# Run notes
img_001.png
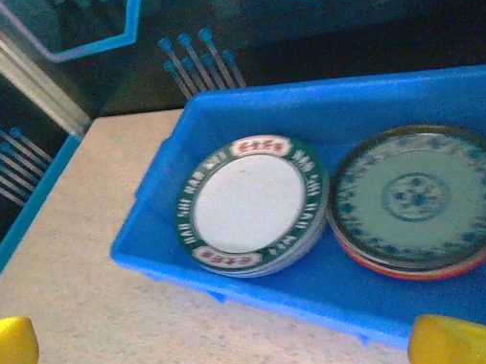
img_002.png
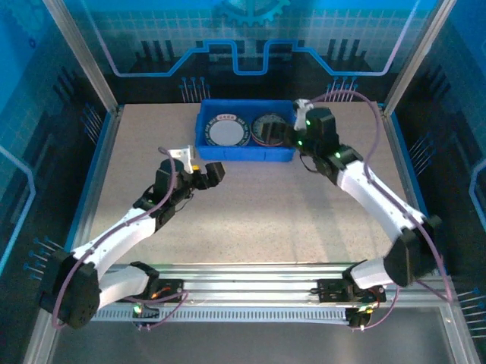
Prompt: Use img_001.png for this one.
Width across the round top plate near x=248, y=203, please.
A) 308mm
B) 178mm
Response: B) 178mm

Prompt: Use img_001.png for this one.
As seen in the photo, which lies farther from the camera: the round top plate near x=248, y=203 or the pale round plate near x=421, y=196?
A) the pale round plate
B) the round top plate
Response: B) the round top plate

